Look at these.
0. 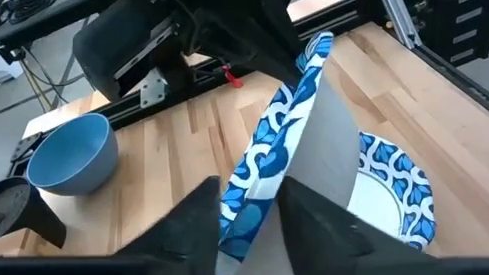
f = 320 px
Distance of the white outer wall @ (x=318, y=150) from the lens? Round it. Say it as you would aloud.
twelve centimetres
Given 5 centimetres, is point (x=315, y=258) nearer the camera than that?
no
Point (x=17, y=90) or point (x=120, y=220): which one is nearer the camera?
point (x=120, y=220)
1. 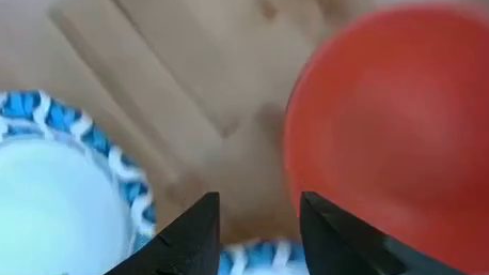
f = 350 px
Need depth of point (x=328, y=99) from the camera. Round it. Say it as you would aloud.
twenty-one centimetres
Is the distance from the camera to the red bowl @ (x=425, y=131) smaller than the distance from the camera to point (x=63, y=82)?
yes
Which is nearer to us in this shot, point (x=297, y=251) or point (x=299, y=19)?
point (x=297, y=251)
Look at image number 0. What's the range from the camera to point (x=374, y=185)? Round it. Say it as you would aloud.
thirty-seven centimetres
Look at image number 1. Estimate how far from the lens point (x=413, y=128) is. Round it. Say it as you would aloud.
twenty-three centimetres
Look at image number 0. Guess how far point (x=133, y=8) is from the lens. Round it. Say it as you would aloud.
sixteen centimetres
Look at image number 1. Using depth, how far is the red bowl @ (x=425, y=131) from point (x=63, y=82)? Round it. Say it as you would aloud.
twenty-six centimetres
